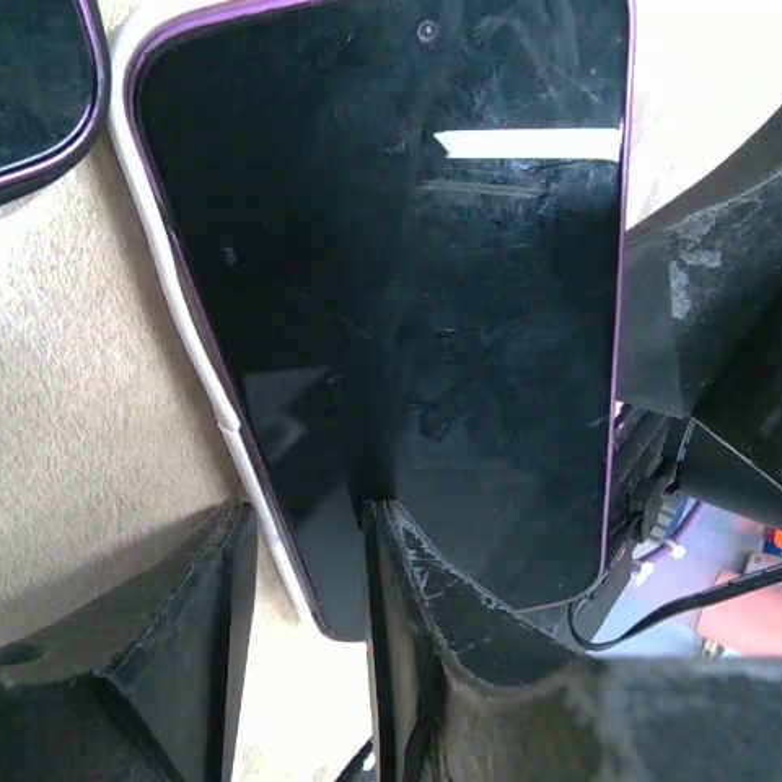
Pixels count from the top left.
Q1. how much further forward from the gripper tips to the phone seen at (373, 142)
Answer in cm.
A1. About 2.7 cm along the axis.

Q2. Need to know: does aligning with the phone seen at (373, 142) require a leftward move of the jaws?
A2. no

